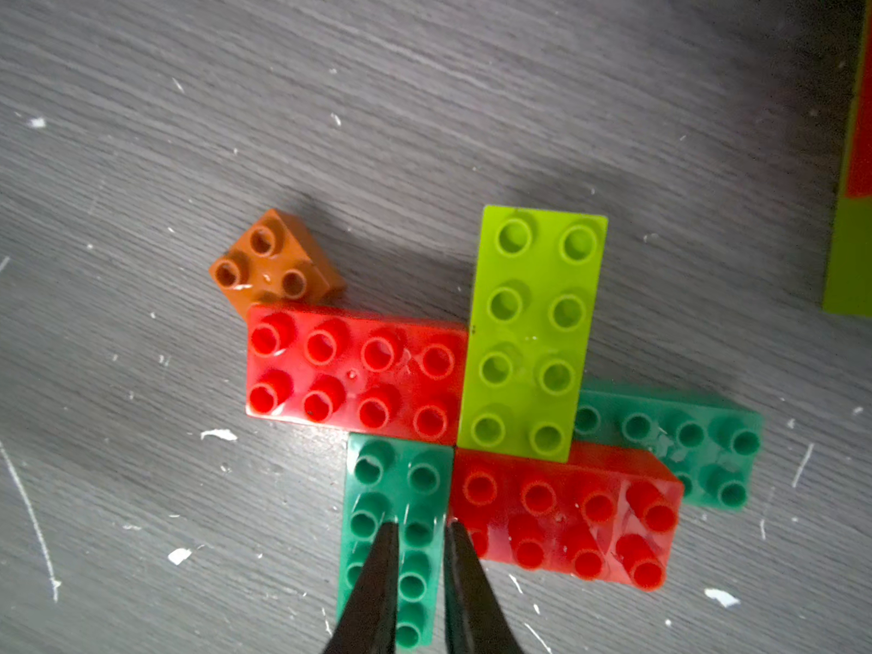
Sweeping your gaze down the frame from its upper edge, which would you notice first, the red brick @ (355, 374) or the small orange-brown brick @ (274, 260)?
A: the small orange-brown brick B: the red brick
A
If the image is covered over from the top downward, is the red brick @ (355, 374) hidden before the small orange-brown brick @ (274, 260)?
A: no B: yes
A
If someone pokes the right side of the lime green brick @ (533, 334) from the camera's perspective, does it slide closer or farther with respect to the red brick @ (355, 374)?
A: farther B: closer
B
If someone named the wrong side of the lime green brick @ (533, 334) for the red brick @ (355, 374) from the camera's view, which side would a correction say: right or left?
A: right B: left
B
